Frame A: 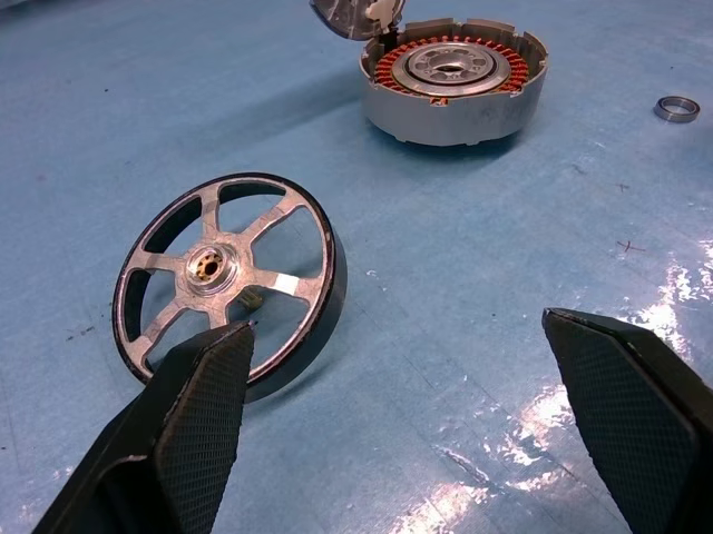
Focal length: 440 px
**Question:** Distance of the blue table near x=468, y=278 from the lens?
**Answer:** ~17.7 cm

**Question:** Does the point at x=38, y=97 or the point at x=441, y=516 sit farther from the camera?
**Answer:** The point at x=38, y=97

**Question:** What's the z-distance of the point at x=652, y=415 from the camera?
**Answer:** ~6.8 cm

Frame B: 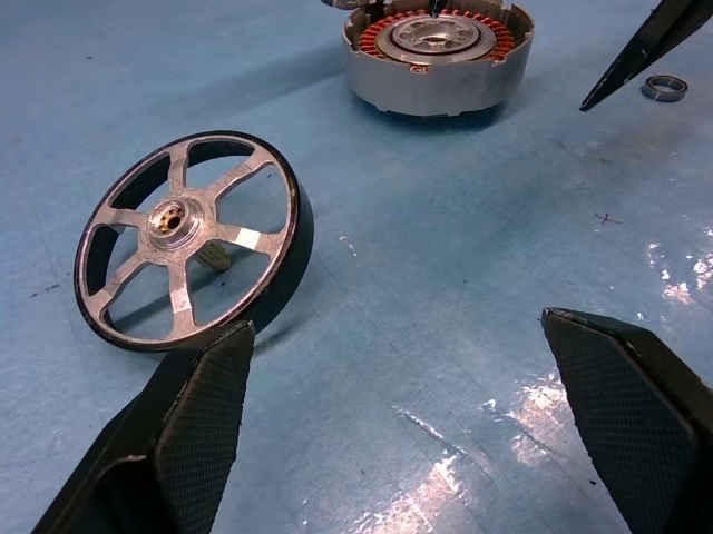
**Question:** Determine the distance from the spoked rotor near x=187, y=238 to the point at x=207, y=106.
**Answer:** ~13.7 cm

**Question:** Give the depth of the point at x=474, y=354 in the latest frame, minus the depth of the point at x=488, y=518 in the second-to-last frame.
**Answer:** 2.1 cm

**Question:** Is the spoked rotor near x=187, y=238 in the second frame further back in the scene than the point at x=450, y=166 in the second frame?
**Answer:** No

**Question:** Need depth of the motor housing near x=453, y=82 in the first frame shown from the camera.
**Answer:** ~21.6 cm

